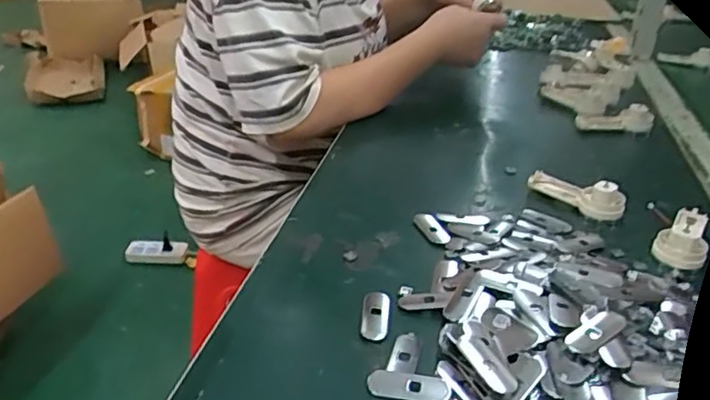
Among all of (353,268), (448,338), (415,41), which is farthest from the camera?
(415,41)

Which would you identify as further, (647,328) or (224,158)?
(224,158)

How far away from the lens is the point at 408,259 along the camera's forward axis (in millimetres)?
504

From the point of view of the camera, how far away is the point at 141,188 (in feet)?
6.574

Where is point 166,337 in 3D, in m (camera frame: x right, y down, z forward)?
(-0.429, 0.312, 1.396)

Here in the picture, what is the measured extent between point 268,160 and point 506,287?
50.4 centimetres

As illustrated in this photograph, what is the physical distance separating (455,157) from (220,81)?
344 millimetres

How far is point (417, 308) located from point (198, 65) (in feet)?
1.793

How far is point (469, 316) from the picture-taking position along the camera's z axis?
424 millimetres

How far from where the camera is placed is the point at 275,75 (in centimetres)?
69.6

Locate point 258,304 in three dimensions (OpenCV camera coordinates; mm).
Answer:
(-72, 77, 456)

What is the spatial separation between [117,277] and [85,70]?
1.363 meters

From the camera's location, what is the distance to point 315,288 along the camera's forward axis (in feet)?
1.555

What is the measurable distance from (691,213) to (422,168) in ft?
0.845

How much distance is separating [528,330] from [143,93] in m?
1.852

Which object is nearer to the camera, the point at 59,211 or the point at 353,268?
the point at 353,268

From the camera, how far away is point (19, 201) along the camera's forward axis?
1236mm

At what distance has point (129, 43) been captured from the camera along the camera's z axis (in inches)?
97.41

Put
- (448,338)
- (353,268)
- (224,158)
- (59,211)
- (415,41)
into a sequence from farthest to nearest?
(59,211)
(224,158)
(415,41)
(353,268)
(448,338)

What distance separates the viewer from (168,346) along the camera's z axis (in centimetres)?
139.4

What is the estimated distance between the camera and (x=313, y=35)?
2.400 feet

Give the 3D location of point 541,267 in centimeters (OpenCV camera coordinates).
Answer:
(14.4, 5.2, 47.4)

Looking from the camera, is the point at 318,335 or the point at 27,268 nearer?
the point at 318,335
